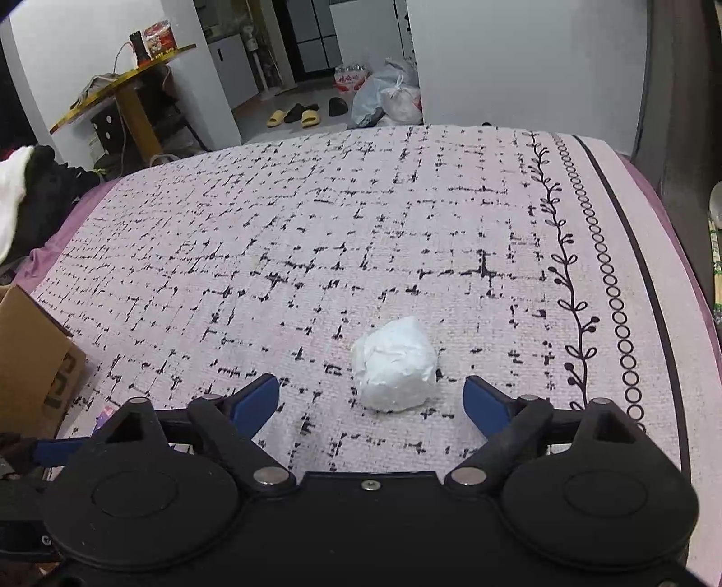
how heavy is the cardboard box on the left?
Can't tell its weight from the photo.

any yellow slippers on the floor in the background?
Yes, a yellow pair.

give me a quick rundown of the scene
A black gripper with blue fingertips is open in front of a crumpled white lump on a pale cloth with black markings. There's part of a cardboard box at the left edge. Behind the cloth are white walls or panels, plastic bags and footwear on the floor, and a wooden ledge with a few items on it.

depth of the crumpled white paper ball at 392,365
0.159 metres

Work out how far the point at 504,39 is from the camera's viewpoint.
0.875 metres

